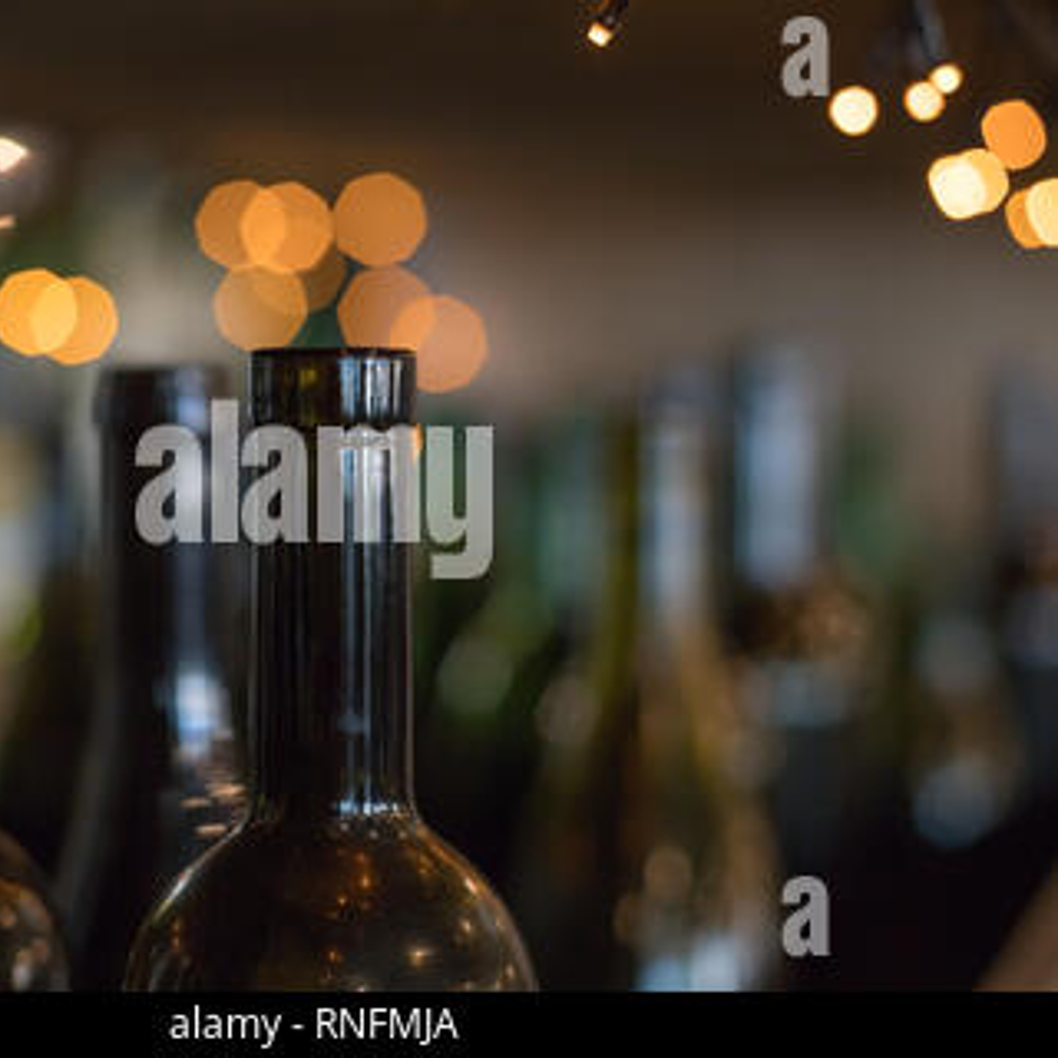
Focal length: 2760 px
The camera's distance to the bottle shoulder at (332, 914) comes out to 46.7 centimeters.
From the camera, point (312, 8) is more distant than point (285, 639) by 37.0 centimeters.
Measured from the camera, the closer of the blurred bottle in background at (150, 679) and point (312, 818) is point (312, 818).
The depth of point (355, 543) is 46.4 centimeters.
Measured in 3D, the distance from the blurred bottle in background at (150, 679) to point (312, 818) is 9.8 centimeters.
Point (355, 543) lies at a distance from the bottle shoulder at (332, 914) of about 6.3 centimeters.
